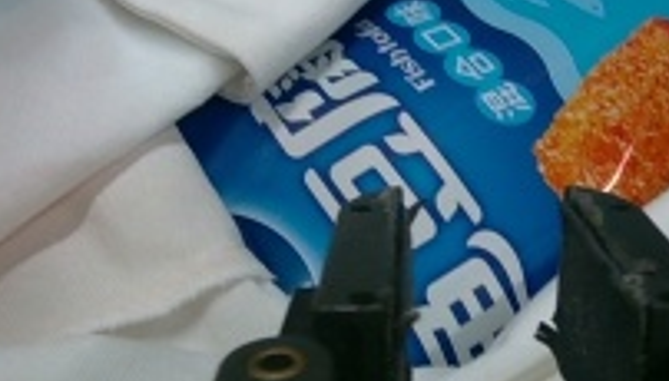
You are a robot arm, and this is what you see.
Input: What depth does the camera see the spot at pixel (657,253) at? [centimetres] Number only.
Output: 8.2
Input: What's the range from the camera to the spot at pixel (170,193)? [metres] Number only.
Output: 0.179
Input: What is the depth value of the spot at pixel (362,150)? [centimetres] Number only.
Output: 19.9
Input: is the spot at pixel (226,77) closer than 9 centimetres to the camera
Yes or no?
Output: no
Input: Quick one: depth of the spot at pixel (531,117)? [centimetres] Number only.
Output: 20.2
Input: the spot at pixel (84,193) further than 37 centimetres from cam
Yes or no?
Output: no
